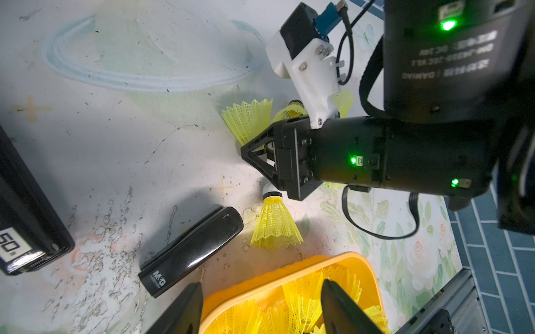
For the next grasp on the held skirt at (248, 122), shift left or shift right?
Left.

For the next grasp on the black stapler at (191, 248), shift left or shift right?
Left.

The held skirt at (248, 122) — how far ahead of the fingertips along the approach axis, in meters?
Roughly 0.184 meters.

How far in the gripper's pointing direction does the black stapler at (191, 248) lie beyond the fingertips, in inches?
Roughly 2.5 inches.

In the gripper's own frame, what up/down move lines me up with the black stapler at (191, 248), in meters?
Down by 0.043 meters.

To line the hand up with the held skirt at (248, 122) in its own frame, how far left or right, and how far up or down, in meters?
Left by 0.017 meters / up by 0.039 meters.

